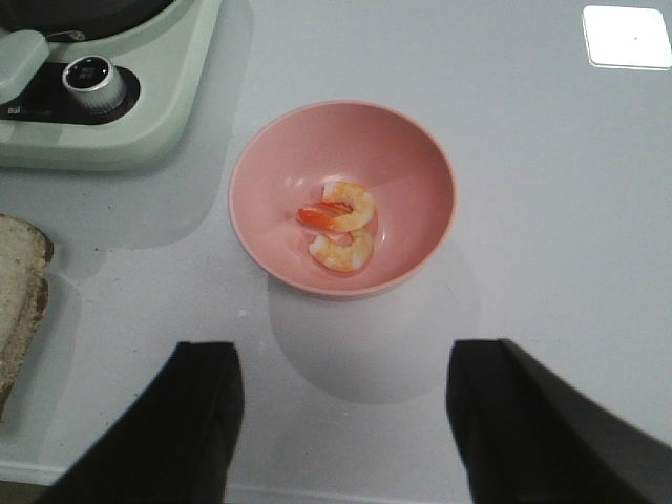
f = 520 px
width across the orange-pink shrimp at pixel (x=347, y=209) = 4.3 centimeters
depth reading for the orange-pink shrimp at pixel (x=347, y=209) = 34.9 centimeters
